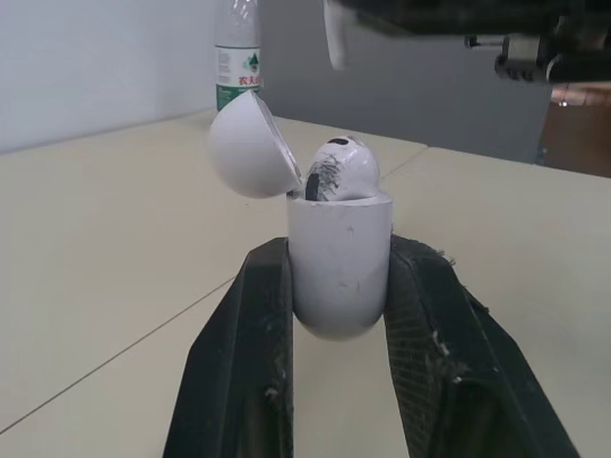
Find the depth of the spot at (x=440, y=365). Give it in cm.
6.2 centimeters.
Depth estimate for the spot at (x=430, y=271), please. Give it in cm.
Roughly 7.6 centimeters from the viewpoint.
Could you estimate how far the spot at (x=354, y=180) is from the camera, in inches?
It's 3.2 inches away.
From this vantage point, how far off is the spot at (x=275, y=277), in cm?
Roughly 7.6 centimeters.
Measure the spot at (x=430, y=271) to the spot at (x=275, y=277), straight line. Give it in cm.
Somewhere around 2.6 centimeters.
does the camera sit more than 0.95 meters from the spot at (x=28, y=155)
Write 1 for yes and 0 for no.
0
